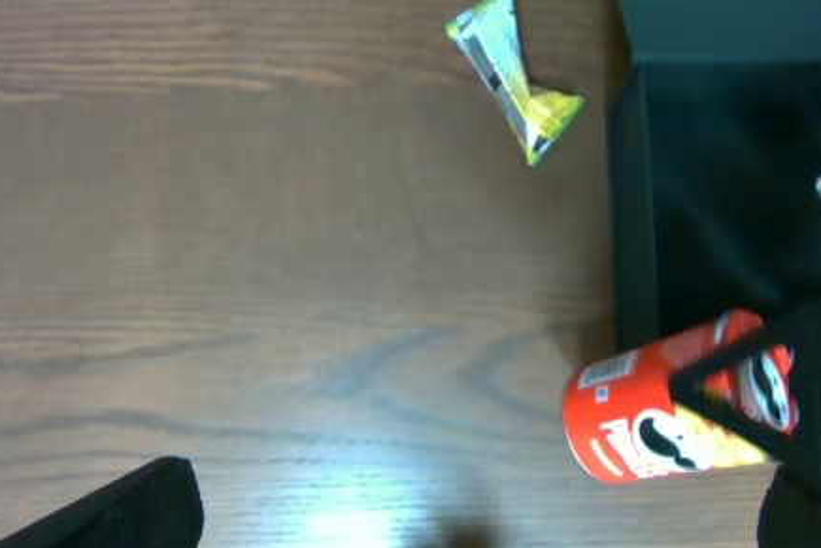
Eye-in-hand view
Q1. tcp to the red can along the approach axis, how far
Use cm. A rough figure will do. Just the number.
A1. 17

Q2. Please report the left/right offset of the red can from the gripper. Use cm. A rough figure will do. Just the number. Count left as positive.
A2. -8

